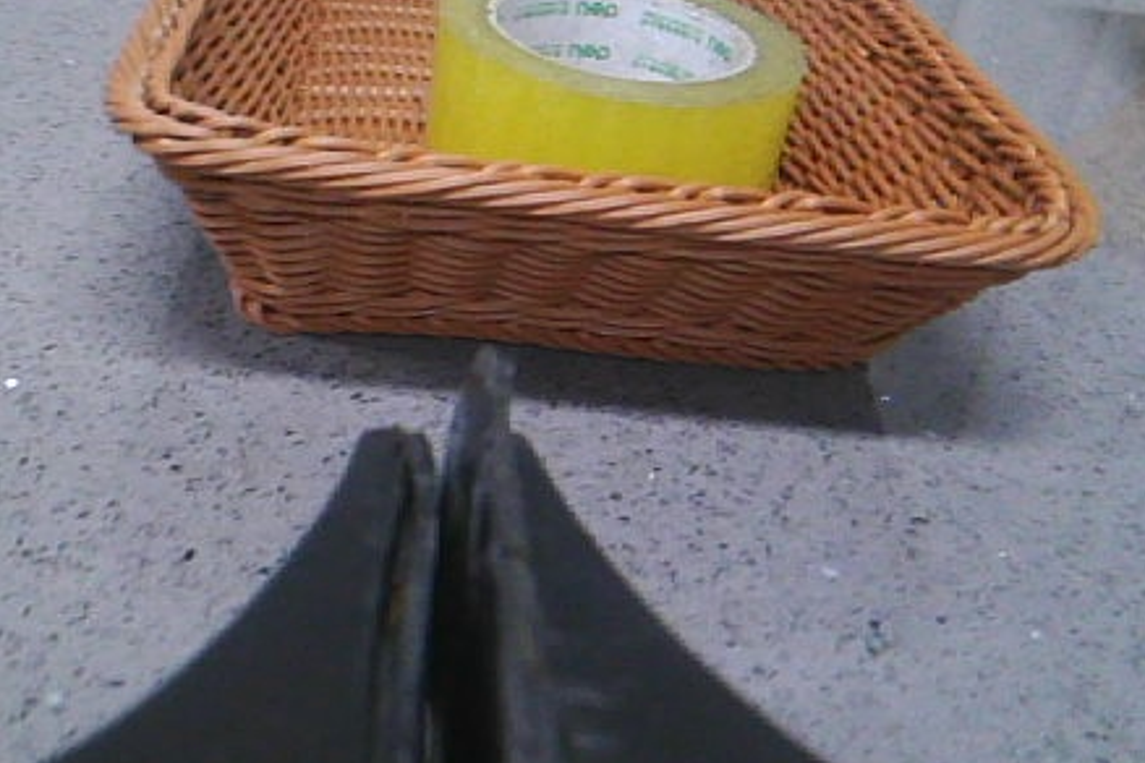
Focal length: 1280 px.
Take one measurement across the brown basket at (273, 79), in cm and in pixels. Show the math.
True size ≈ 24.1 cm
Edges: (117, 62), (1032, 132)
Apparent size = sqrt((1032 - 117)^2 + (132 - 62)^2) = 918 px
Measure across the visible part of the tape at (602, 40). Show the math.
True size ≈ 10.2 cm
Edges: (434, 52), (796, 90)
Apparent size = sqrt((796 - 434)^2 + (90 - 52)^2) = 364 px
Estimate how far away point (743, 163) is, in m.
0.353
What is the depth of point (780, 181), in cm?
44.1
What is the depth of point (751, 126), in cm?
35.0
